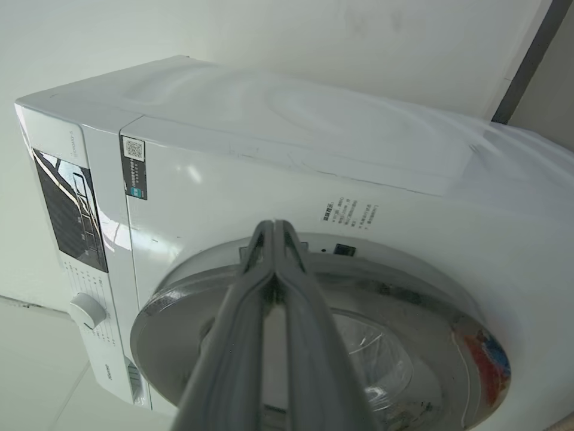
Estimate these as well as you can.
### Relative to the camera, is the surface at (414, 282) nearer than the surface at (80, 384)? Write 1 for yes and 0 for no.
1

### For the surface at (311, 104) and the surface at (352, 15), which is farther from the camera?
The surface at (352, 15) sits farther back.

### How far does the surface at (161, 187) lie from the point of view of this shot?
About 29.0 cm.

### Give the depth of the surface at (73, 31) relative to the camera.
Its depth is about 74.8 cm.

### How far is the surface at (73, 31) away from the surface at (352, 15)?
Looks like 73.2 cm.

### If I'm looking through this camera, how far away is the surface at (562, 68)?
About 66.5 cm.

